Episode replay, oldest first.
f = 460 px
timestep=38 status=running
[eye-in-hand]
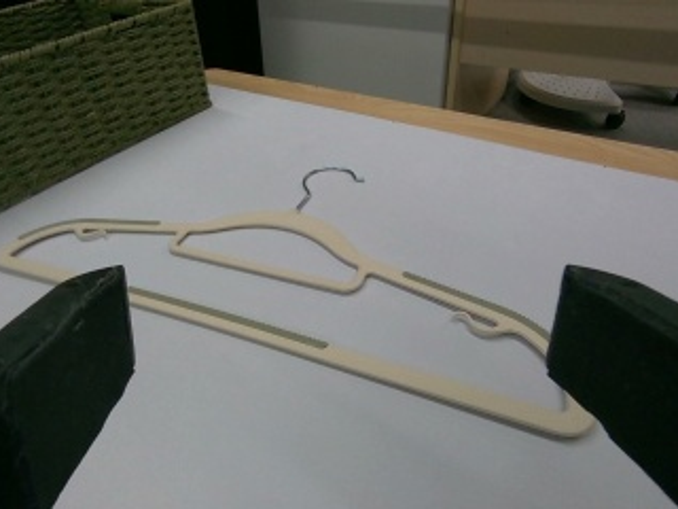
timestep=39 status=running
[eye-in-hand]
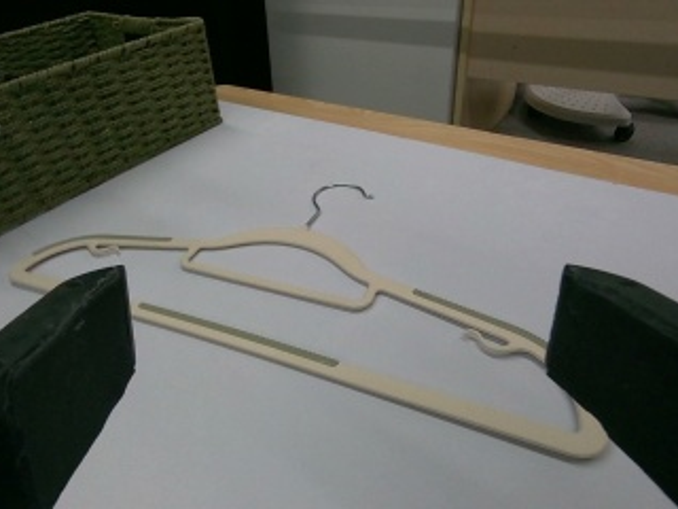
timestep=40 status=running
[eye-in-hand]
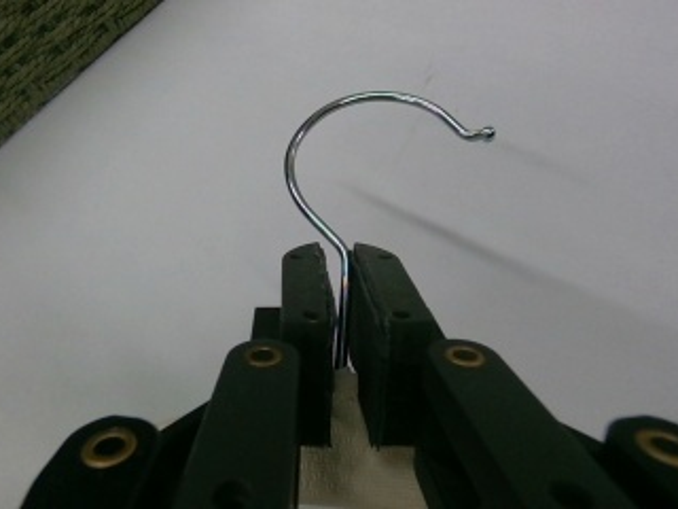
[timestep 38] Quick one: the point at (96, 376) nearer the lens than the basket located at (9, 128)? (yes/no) Yes
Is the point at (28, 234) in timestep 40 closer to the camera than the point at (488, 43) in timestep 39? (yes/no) Yes
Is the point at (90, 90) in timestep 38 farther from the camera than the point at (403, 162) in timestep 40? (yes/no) Yes
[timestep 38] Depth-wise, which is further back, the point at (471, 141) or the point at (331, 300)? The point at (471, 141)
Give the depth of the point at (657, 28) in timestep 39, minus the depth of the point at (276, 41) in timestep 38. -50.0 centimeters
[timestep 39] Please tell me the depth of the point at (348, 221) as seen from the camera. About 38.3 centimeters
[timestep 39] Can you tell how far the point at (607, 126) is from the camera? About 184.1 centimeters
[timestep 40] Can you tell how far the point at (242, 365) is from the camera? About 6.8 centimeters
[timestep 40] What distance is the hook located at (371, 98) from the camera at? About 19.4 centimeters
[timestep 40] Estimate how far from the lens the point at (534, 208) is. About 15.8 centimeters
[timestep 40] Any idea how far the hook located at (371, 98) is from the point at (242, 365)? About 15.2 centimeters
